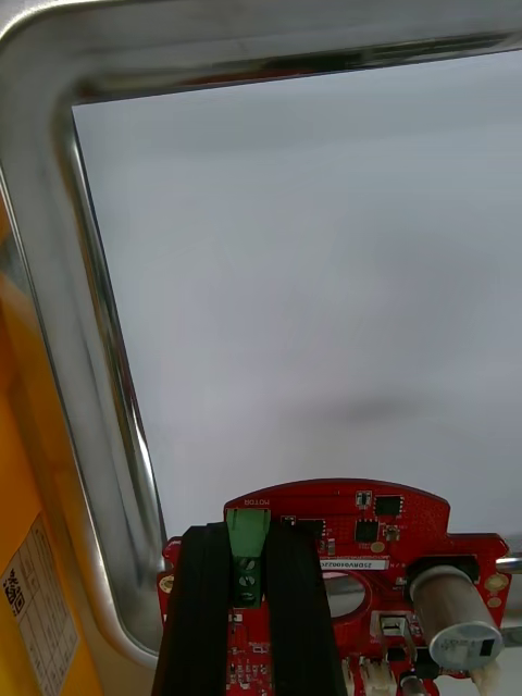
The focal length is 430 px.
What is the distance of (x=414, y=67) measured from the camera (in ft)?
0.47

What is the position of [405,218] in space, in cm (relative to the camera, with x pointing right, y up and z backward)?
(5.7, 4.4, -15.6)

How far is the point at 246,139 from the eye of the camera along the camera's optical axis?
0.481 ft

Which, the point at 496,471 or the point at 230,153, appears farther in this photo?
the point at 496,471

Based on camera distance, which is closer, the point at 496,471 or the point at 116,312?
the point at 116,312

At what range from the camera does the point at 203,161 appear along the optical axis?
0.15 metres

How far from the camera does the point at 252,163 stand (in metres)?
0.15

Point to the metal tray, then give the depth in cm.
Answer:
(103, 327), 16.1 cm

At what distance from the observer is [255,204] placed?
0.15 metres

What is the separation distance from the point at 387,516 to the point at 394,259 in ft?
0.31

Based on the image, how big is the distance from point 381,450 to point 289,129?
0.13 metres

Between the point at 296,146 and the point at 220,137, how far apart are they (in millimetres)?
26

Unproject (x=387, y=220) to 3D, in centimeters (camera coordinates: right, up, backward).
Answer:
(5.0, 4.3, -15.6)

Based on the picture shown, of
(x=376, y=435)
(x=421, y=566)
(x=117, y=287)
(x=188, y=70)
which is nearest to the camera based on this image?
(x=421, y=566)

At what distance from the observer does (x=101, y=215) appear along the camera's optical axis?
0.15 metres

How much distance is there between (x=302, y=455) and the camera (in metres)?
0.18

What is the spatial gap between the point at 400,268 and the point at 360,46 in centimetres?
7.5

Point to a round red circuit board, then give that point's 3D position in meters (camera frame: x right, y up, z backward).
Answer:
[364, 522], at (0.029, -0.047, -0.108)

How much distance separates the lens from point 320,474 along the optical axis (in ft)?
0.61
